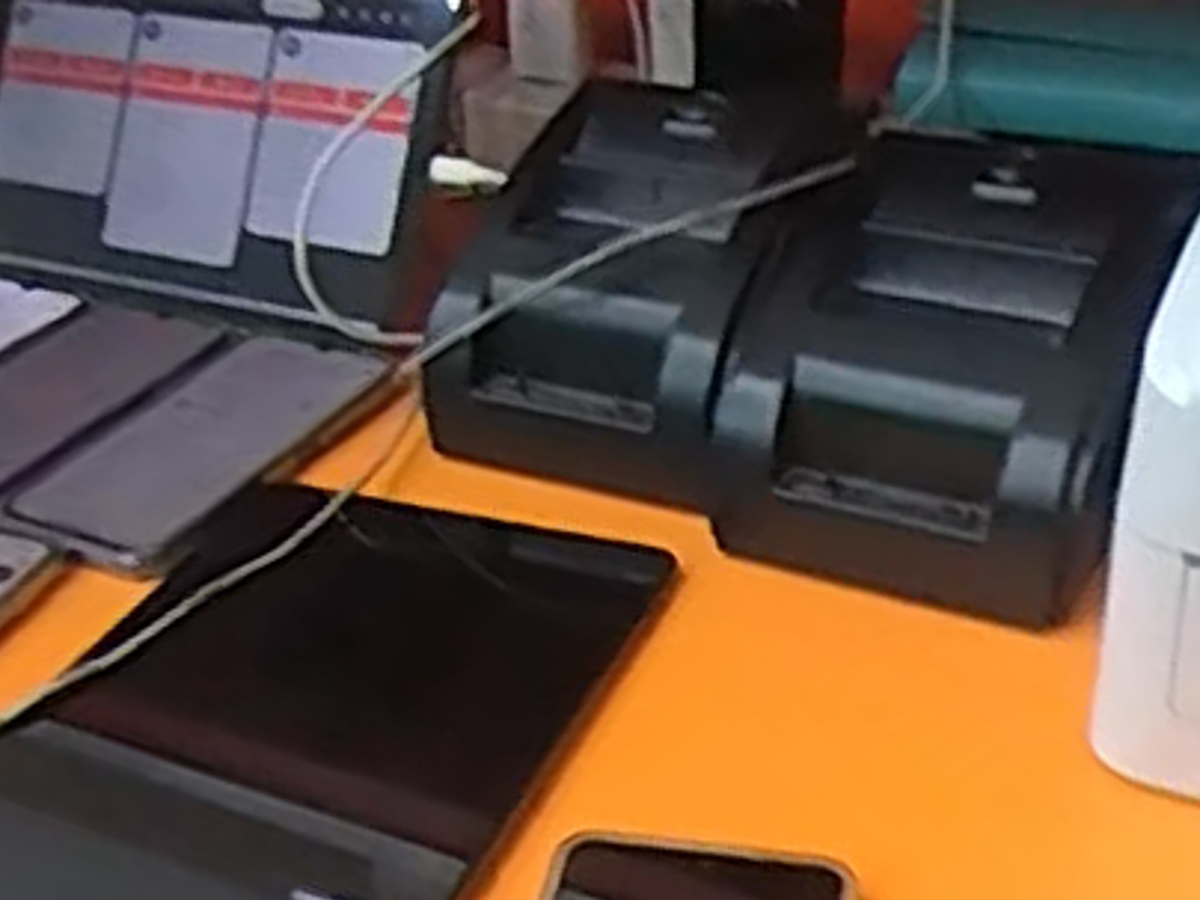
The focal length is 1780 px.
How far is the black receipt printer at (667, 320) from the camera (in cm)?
68.7
